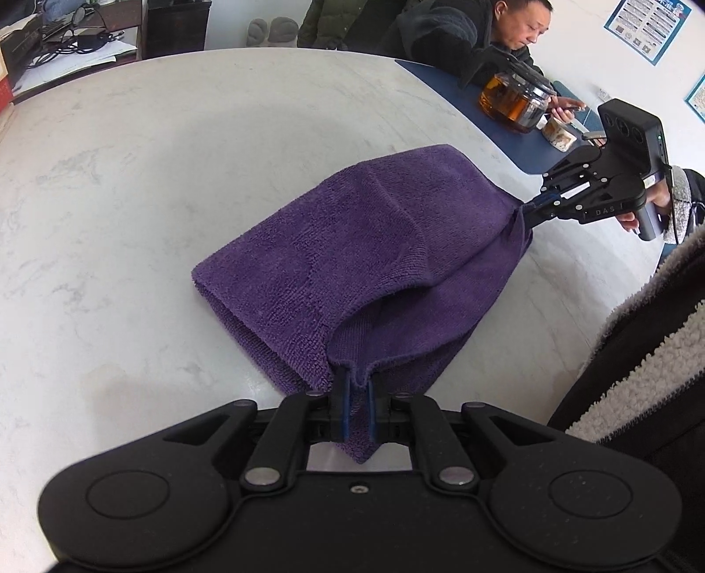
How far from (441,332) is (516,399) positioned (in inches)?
3.34

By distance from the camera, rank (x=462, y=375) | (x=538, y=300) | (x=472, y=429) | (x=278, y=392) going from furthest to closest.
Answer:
1. (x=538, y=300)
2. (x=462, y=375)
3. (x=278, y=392)
4. (x=472, y=429)

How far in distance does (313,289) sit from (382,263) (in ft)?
0.175

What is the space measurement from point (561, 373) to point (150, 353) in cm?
32.0

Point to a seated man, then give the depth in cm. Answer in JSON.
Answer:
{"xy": [484, 35], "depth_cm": 67.8}

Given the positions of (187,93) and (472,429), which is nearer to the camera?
(472,429)

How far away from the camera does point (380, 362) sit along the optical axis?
0.610 feet

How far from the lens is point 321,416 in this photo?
0.329 ft

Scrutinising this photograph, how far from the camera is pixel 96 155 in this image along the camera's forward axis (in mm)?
212

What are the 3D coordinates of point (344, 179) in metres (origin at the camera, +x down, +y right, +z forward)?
(-0.098, -0.012, 0.253)

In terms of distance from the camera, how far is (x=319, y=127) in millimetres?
323

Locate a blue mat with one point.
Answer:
[458,83]

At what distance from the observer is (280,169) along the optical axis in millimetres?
269

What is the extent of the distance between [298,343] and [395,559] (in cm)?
14.4

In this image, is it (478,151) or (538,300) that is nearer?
(538,300)

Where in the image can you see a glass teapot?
(513, 99)

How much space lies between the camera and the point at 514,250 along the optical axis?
29.3cm

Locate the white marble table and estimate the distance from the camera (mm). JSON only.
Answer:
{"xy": [131, 176], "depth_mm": 215}

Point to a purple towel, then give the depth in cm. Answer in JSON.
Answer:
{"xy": [365, 251], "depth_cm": 22.3}

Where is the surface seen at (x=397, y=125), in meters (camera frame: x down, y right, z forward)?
(-0.226, 0.050, 0.380)

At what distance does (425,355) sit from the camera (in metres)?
0.210

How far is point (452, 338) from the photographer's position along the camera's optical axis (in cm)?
21.9
